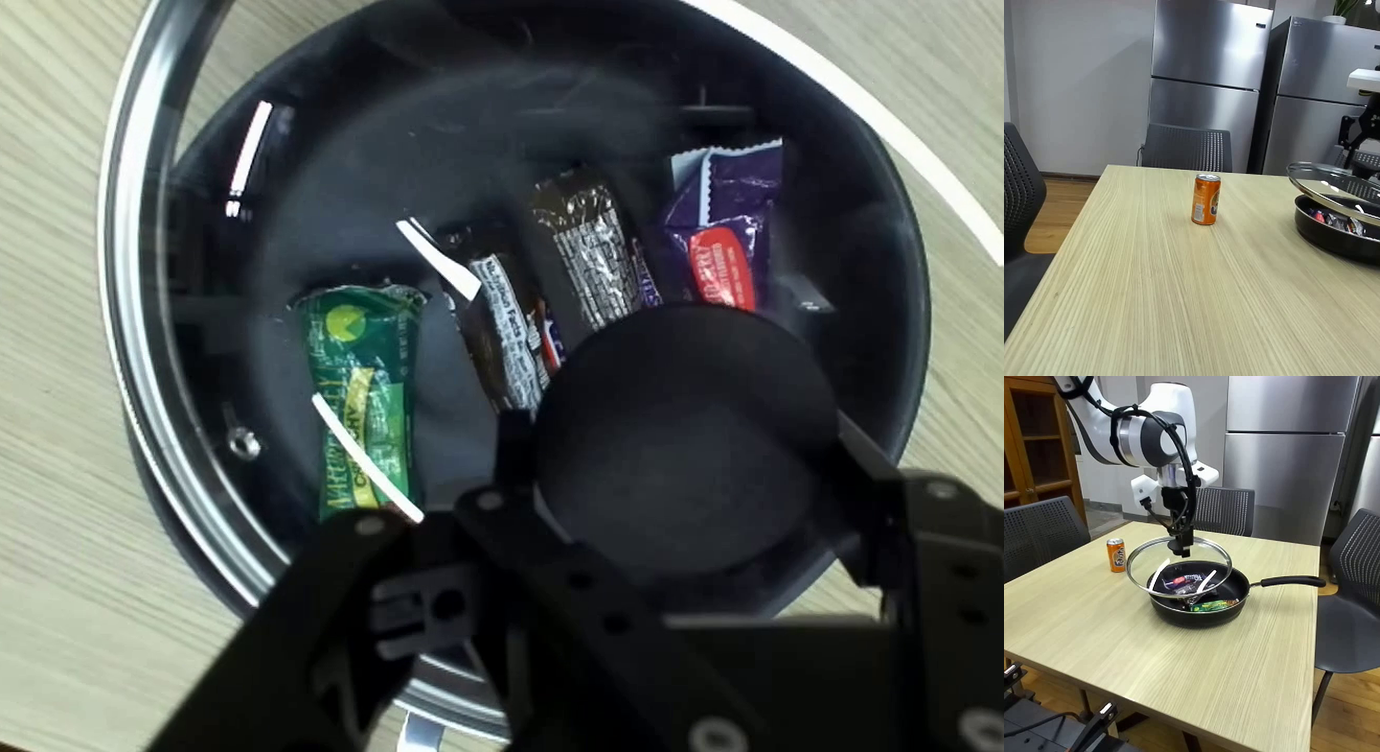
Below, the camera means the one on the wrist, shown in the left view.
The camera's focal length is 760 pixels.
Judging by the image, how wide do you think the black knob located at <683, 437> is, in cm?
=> 6 centimetres
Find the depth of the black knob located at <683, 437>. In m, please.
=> 0.15 metres
